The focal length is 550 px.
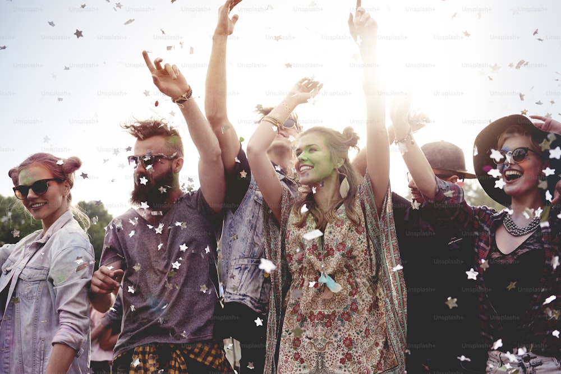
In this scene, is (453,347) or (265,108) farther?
(265,108)

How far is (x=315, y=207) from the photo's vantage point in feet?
11.6

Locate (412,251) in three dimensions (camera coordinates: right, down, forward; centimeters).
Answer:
(89, 44, 373)

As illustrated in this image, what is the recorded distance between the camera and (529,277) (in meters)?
3.31

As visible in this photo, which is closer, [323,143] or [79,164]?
[323,143]

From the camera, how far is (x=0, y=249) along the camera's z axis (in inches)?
176

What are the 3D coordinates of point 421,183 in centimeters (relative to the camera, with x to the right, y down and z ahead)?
(87, -2, 340)

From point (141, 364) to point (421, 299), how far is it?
184 cm

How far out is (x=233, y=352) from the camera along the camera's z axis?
13.4 feet

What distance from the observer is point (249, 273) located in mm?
3500

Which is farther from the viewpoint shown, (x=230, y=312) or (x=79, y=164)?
(x=79, y=164)

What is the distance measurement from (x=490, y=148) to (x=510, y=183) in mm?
349

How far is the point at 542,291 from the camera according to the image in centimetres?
323

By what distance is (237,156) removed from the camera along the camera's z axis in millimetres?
3674

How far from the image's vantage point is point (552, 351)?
3.15m

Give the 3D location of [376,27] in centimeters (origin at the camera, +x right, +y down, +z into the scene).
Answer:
(57, -95, 328)

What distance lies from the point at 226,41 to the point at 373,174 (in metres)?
1.30

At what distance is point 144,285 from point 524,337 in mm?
2377

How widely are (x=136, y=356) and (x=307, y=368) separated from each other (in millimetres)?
1095

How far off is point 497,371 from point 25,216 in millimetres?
4010

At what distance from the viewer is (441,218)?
353 centimetres
